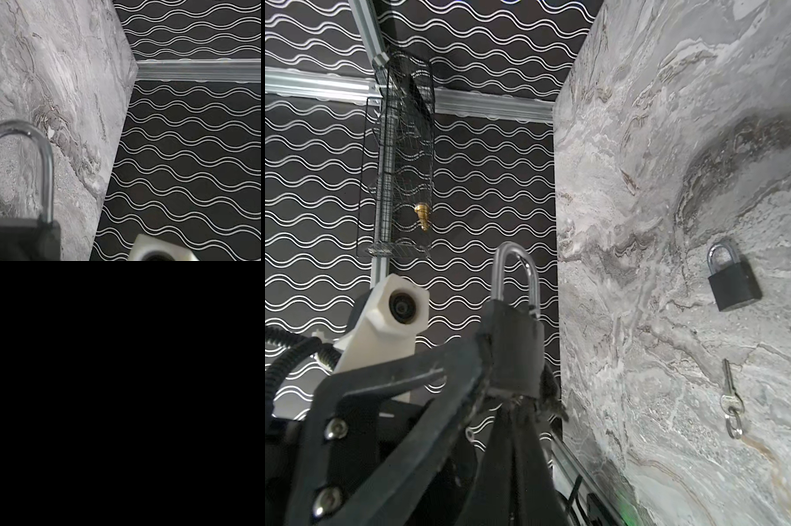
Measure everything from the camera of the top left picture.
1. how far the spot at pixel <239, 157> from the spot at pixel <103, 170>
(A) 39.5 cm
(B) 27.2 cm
(B) 27.2 cm
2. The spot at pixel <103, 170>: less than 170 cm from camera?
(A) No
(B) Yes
(B) Yes
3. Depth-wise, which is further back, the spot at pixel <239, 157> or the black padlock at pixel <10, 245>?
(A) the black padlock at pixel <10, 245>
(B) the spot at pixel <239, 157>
(B) the spot at pixel <239, 157>
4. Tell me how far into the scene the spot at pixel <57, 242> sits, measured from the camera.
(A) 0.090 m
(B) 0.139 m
(A) 0.090 m
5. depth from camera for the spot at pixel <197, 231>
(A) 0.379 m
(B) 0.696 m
(B) 0.696 m
